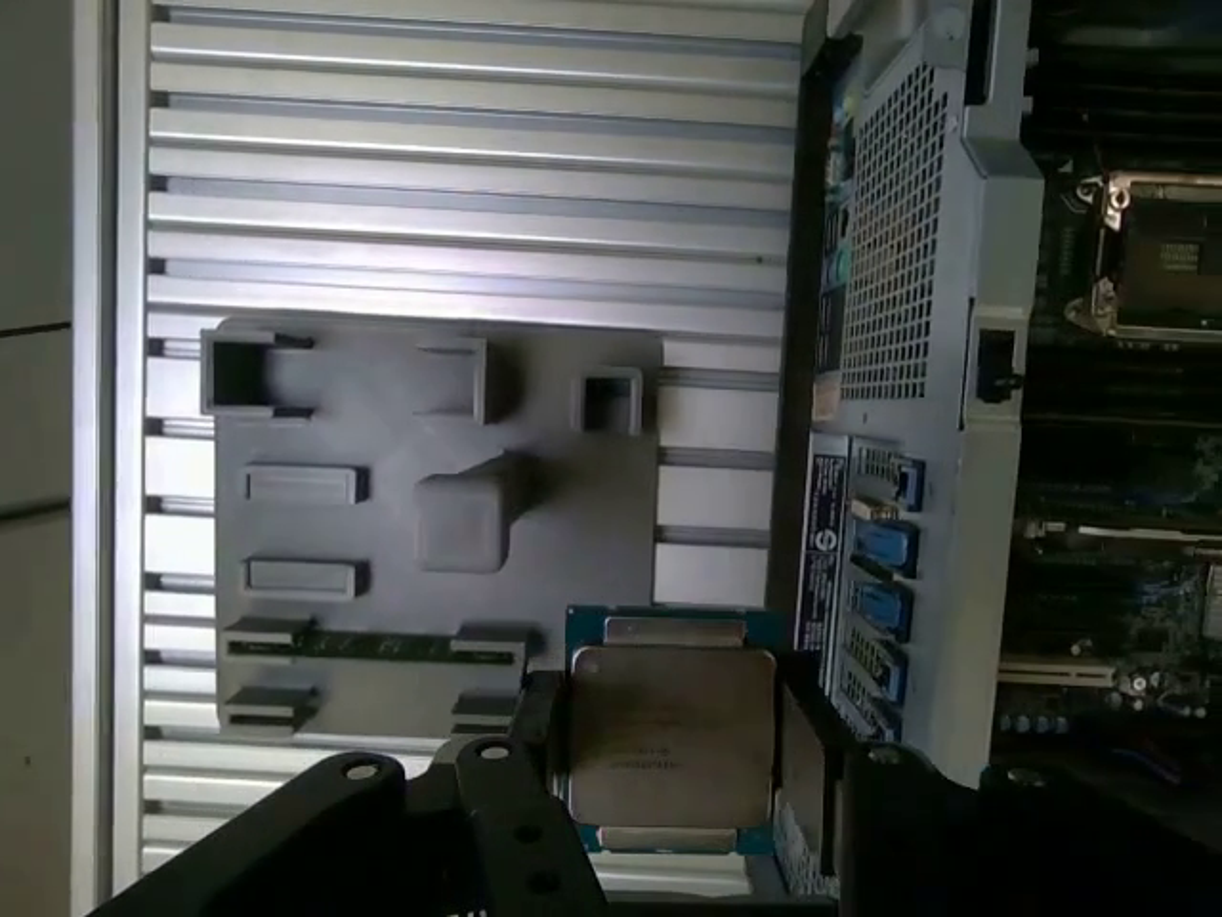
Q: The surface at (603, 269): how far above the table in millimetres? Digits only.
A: 0
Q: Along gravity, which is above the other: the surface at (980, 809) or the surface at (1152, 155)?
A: surface at (980, 809)
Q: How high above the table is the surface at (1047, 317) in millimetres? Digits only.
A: 18
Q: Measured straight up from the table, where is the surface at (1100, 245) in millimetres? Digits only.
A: 19
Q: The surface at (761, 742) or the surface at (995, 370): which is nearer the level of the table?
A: surface at (995, 370)
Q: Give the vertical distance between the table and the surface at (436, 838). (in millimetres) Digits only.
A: 274
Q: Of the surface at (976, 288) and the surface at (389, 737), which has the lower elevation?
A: surface at (389, 737)
